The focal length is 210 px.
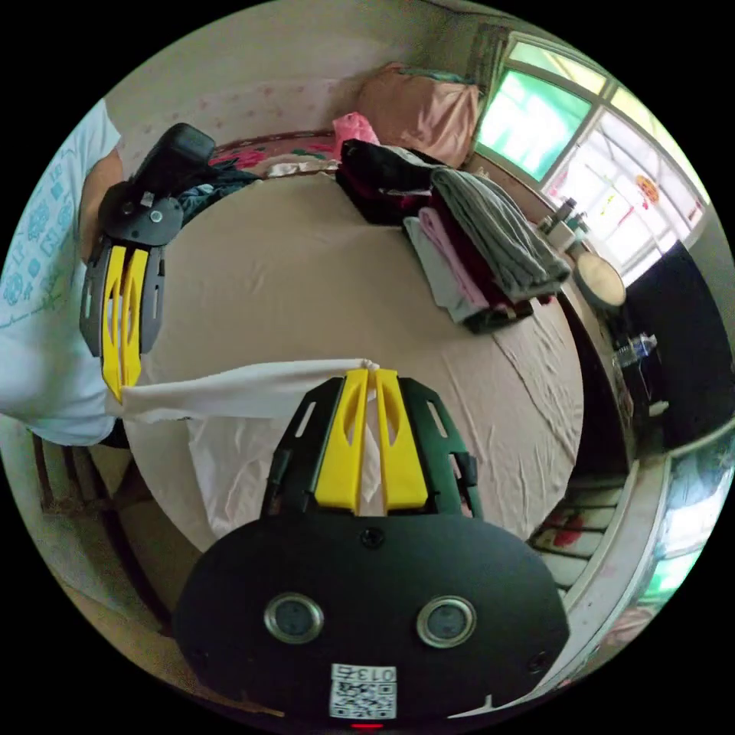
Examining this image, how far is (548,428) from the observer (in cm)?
50.9

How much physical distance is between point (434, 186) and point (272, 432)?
0.78 metres

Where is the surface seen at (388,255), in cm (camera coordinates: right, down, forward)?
(5.8, -36.1, 59.1)

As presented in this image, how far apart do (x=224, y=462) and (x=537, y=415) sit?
2.629ft

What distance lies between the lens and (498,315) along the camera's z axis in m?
0.54

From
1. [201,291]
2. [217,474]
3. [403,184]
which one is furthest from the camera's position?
[403,184]

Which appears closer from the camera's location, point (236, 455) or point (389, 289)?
point (236, 455)

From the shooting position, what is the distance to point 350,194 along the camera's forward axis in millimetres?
660

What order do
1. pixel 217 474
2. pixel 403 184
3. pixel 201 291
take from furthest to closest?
pixel 403 184 > pixel 201 291 > pixel 217 474

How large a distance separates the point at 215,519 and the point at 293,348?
38.8cm

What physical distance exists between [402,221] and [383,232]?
0.08 m

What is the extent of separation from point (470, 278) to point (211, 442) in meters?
0.70

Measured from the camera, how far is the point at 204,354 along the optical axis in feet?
1.28

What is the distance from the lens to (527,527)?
1.297 feet

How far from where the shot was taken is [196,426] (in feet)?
1.12

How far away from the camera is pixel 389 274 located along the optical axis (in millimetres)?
563

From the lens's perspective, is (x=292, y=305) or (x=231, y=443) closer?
(x=231, y=443)

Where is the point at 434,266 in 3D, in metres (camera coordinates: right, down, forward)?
(0.188, -0.313, 0.557)

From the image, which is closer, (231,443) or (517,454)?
(231,443)

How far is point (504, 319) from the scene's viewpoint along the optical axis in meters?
0.55

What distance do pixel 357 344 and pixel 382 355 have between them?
6.0 cm

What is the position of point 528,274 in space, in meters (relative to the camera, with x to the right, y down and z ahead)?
(0.378, -0.237, 0.392)

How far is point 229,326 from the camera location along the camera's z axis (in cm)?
42.2
